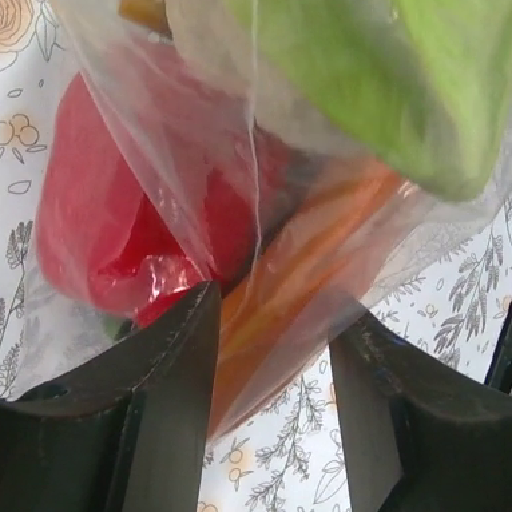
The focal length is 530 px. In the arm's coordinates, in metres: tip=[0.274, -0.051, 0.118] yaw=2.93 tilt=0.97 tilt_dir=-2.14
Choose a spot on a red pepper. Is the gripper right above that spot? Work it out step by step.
Red pepper: pixel (110, 254)
Where the gripper would land: (272, 296)
Error right in the image ≈ -0.040 m
Error up in the image ≈ 0.011 m
Image right, in the arm's axes = (cos(yaw), sin(yaw)) = (cos(2.93), sin(2.93)) = (-0.978, 0.210)
Image up, in the arm's axes = (-sin(yaw), cos(yaw)) = (-0.210, -0.978)
Move = error right × image right + error up × image up = -0.040 × (-0.978, 0.210) + 0.011 × (-0.210, -0.978) = (0.037, -0.019) m
Goal = tip + move = (0.274, -0.051) + (0.037, -0.019) = (0.311, -0.070) m
Distance to move = √(0.037² + (-0.019)²) = 0.042 m
Lined up (within 0.02 m)? 0.042 ≥ 0.02, so no
